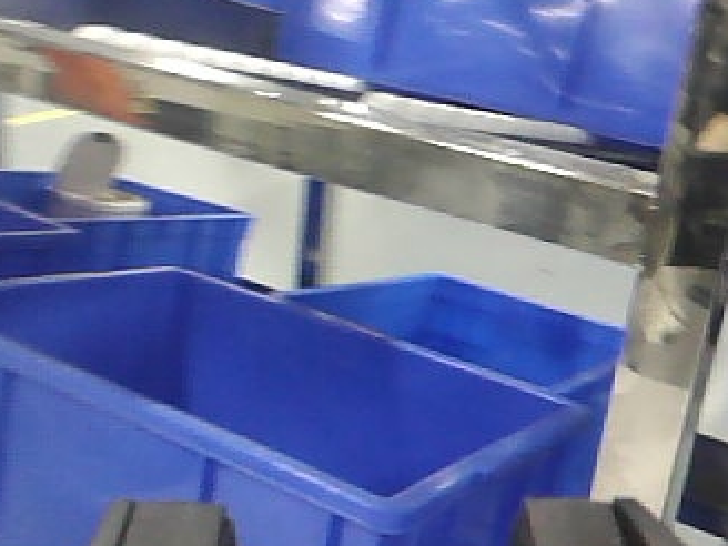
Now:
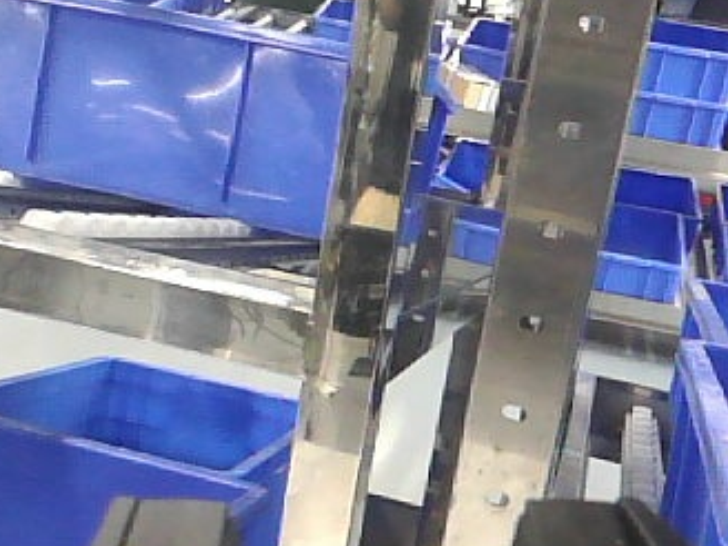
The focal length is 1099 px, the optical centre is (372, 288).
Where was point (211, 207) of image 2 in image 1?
[551, 114]
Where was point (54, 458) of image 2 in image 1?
[384, 358]
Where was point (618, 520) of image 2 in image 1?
on the gripper
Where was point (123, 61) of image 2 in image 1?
out of view
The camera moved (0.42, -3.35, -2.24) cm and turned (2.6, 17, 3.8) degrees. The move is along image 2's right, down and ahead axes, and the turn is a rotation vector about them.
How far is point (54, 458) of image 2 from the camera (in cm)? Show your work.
In image 1: (384, 358)
Lens distortion: small
With the camera's turn undone = (384, 358) rotated by (-2.6, -17, -3.8) degrees = (55, 423)
Disparity in y = 423 - 458 = -35 px
Pixels from centre = 423 - 288 = 135 px
Depth = (focal length × move down - pixels from centre × move ahead) / disparity = (1099 × (-3.35) - 135 × (-2.24)) / (-35) = (-3681.65 - (-302.4)) / (-35) = -3379.25 / (-35) = 96.5 cm
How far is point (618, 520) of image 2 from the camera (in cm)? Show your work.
In image 1: it moves with the camera, so can't triangulate
Depth by eye ≈ 12.0 cm
